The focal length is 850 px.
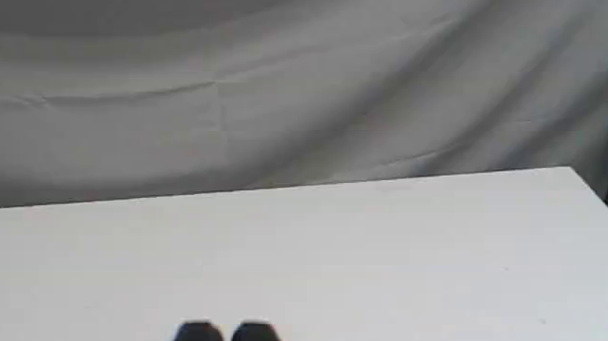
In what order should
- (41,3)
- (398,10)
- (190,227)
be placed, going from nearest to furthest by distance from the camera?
(190,227) < (41,3) < (398,10)

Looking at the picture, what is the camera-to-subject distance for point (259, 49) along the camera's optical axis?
101.9 cm

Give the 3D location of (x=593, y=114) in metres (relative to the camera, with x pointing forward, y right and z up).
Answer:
(1.286, 0.419, 0.081)

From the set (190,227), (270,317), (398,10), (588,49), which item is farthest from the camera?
(588,49)

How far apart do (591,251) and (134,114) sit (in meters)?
0.57

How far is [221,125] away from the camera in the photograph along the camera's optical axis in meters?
1.04

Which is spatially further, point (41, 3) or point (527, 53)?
point (527, 53)

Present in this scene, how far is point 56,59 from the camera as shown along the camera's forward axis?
938mm

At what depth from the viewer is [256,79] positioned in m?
1.03

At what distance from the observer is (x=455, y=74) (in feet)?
3.77

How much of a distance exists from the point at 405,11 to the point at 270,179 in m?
0.27

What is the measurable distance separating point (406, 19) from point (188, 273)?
58.1 cm

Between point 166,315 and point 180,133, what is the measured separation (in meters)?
0.50

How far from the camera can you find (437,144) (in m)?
1.18

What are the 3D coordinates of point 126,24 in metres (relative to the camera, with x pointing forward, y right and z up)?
(0.948, -0.201, 0.166)

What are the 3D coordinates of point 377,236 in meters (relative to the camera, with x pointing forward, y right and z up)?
(0.643, 0.055, -0.050)

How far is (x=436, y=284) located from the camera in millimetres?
574

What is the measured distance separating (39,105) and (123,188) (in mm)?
147

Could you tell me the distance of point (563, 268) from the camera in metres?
0.59

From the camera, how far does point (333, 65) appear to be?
106.3 cm

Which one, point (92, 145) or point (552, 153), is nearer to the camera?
point (92, 145)

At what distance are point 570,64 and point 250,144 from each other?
18.90 inches
